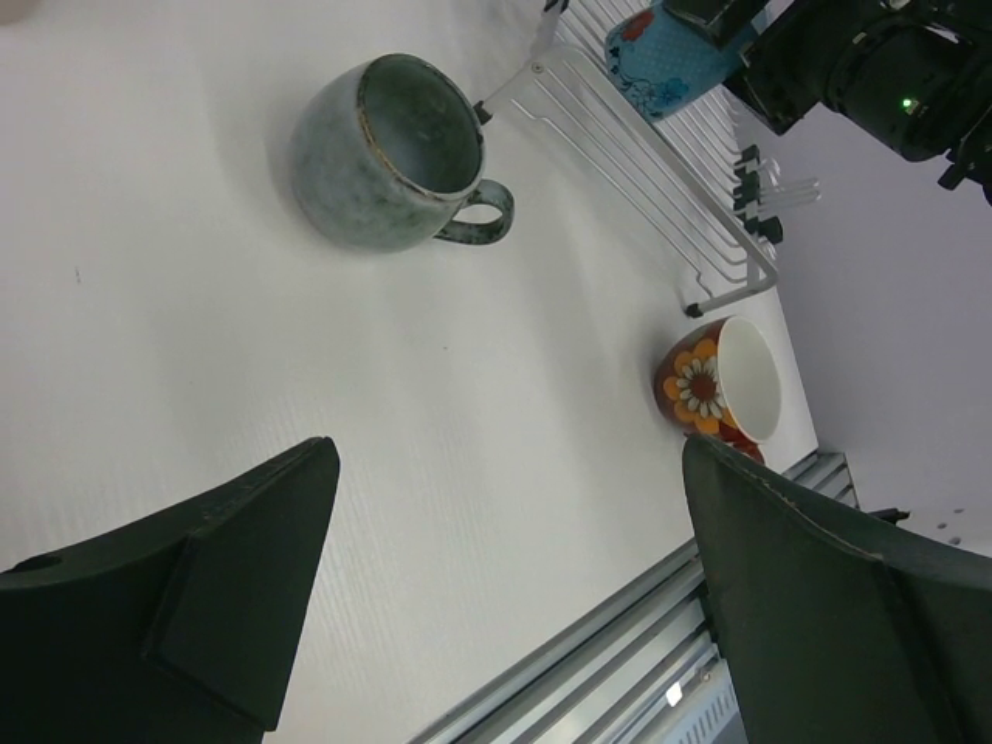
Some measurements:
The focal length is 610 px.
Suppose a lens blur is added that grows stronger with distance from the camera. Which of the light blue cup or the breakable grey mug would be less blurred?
the breakable grey mug
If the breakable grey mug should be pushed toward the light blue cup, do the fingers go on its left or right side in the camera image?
left
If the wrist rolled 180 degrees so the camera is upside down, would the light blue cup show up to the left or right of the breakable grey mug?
left
